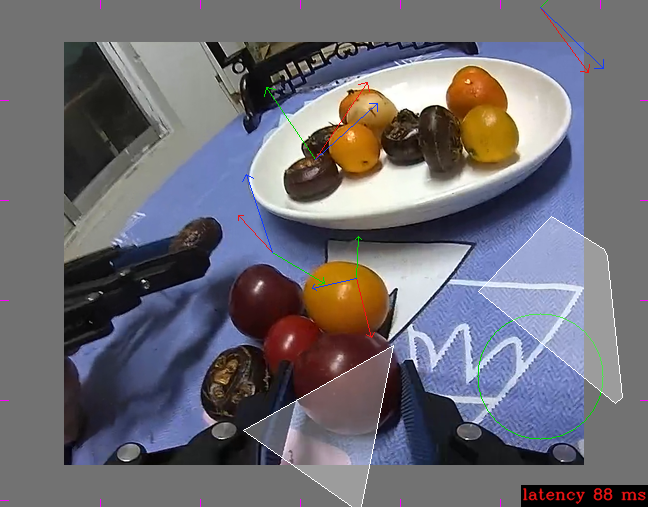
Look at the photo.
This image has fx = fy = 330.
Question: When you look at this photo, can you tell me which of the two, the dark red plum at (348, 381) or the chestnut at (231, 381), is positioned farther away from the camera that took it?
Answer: the chestnut

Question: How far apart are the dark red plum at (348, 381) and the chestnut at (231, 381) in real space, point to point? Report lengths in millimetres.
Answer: 64mm

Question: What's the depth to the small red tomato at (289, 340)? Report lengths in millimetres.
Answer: 134mm

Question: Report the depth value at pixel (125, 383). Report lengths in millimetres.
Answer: 202mm

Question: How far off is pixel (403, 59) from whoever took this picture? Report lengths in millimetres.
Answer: 485mm

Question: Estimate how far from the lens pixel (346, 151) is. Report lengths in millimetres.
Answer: 220mm

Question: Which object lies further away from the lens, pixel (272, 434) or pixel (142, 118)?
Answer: pixel (142, 118)

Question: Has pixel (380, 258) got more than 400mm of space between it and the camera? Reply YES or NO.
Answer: NO

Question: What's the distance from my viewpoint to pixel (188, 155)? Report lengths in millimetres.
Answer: 1335mm

